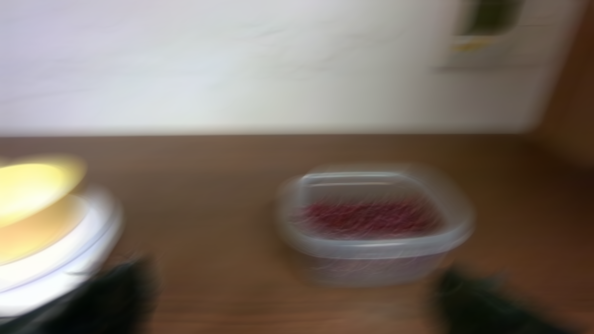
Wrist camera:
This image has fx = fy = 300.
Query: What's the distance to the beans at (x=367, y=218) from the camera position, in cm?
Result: About 31.8 centimeters from the camera.
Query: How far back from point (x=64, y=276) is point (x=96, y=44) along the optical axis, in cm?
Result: About 25.4 centimeters further away.
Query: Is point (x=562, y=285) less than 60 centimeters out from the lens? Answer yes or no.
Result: Yes
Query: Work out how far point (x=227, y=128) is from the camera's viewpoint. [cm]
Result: About 61.9 centimeters from the camera.
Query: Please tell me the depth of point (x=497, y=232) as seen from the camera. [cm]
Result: Maybe 36.7 centimeters.
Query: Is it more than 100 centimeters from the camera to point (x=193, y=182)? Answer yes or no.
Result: No
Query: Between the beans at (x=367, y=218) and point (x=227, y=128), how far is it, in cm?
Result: 39.2 centimeters or so.
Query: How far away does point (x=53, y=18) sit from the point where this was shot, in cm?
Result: It's about 50.1 centimeters away.
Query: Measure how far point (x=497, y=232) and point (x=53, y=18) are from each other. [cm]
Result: Just about 74.4 centimeters.
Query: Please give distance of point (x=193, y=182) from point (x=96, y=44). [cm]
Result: Roughly 31.9 centimeters.
